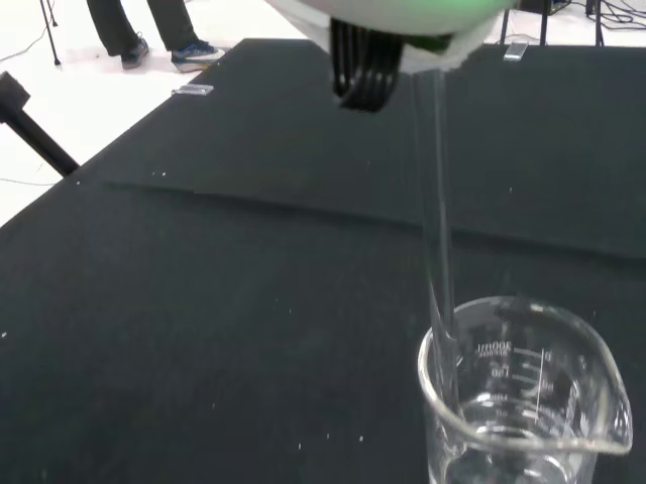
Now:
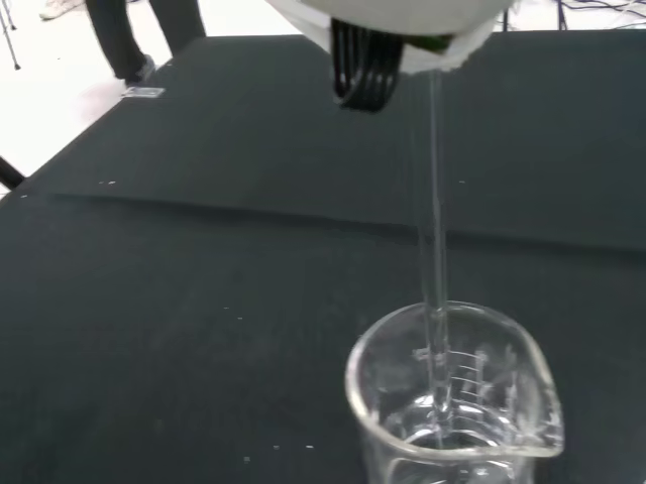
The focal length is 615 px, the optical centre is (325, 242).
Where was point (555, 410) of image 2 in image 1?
[625, 409]
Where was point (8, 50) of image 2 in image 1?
[50, 46]
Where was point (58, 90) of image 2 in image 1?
[95, 86]
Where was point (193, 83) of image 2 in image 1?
[242, 82]
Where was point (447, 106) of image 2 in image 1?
[496, 115]
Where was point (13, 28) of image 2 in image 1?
[55, 24]
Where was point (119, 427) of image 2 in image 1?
[173, 407]
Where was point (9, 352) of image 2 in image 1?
[65, 331]
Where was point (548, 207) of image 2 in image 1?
[600, 218]
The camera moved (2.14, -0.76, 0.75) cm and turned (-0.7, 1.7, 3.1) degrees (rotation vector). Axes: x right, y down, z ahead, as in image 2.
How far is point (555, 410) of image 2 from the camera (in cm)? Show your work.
Same point in image 1: (625, 409)
Lens distortion: small
With the camera's turn undone = (625, 409) rotated by (0.7, -1.7, -3.1) degrees = (610, 383)
Shift in x = 610 − 555 = 55 px
Pixels from centre = 610 − 325 = 285 px
Depth = (focal length × move right − pixels from centre × move ahead) / shift = (615 × 2.14 − 285 × 0.75) / 55 = (1316.1 − 213.75) / 55 = 1102.35 / 55 = 20.0 cm
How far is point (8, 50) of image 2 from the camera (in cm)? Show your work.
Same point in image 1: (50, 46)
Lens distortion: small
With the camera's turn undone = (50, 46) rotated by (0.7, -1.7, -3.1) degrees = (16, 51)
Shift in x = 16 − 8 = 8 px, too small to triangulate
Depth ≈ 311.0 cm
